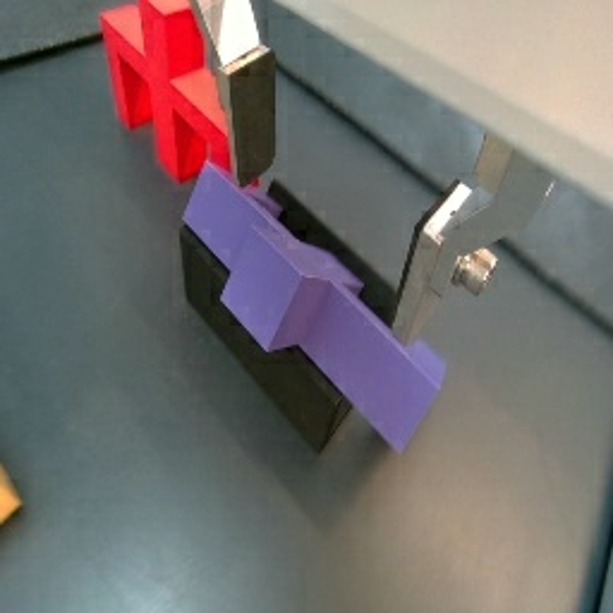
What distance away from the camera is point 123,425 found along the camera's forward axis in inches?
8.33

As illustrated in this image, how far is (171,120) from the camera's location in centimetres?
28.1

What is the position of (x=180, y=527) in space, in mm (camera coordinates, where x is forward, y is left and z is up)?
(191, 61, -84)

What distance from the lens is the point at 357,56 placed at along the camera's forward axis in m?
0.392

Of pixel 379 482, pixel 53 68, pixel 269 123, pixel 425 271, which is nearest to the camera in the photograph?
pixel 425 271

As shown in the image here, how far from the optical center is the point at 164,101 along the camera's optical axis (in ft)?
0.908

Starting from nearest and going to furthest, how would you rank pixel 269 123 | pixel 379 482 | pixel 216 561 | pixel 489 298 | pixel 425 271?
pixel 425 271 < pixel 269 123 < pixel 216 561 < pixel 379 482 < pixel 489 298

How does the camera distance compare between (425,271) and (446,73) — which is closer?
(446,73)

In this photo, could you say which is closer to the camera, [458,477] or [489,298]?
[458,477]

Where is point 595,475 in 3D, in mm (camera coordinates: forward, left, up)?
(241, -192, -81)

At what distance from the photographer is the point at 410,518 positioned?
0.691ft

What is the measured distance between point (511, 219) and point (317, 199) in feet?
0.796

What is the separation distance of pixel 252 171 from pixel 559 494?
0.771 ft

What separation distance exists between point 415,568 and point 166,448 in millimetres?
144

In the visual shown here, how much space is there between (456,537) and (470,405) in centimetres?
7.0

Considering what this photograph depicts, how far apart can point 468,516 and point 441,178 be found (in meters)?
0.233

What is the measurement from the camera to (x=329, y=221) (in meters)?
0.319

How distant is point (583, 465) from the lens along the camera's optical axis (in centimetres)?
24.3

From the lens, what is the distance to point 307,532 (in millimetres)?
199

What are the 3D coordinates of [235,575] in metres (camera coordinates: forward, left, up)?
(0.185, 0.031, -0.099)

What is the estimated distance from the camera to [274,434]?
0.223 metres

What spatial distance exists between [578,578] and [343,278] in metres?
0.182

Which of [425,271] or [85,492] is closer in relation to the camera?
[425,271]
